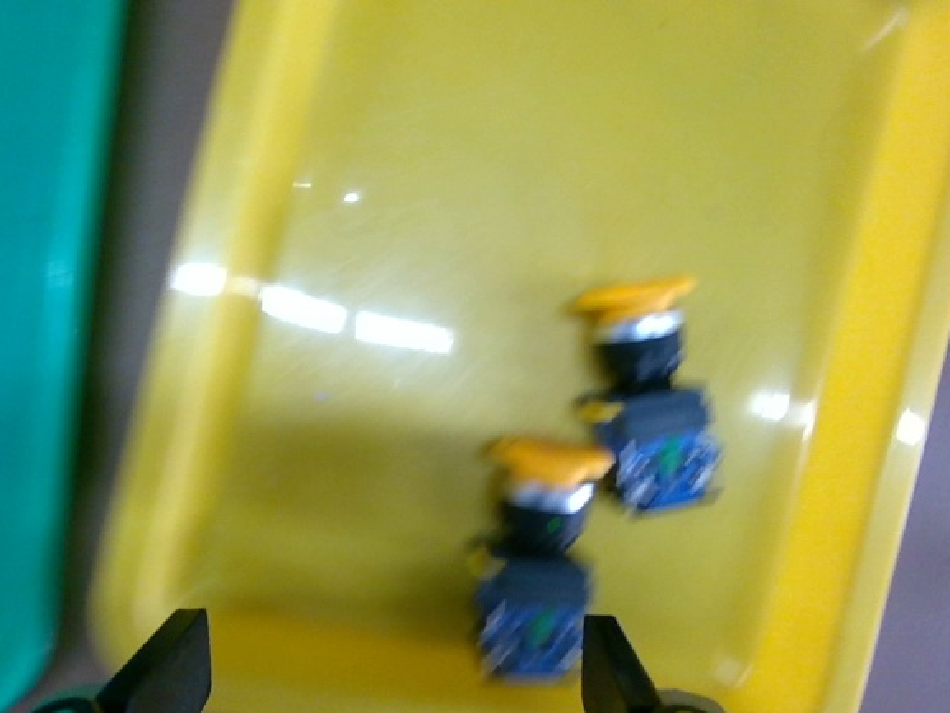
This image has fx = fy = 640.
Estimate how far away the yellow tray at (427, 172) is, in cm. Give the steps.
Real size ≈ 26.7 cm
Edge pixels: (166, 302), (929, 411)
Size in pixels = √((929 − 166)² + (411 − 302)²) = 771 px
Depth = focal length × real size / size in pixels = 640 × 26.7 / 771 = 22.2 cm
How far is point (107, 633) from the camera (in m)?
0.187
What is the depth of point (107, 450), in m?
0.209
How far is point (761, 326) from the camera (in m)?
0.250
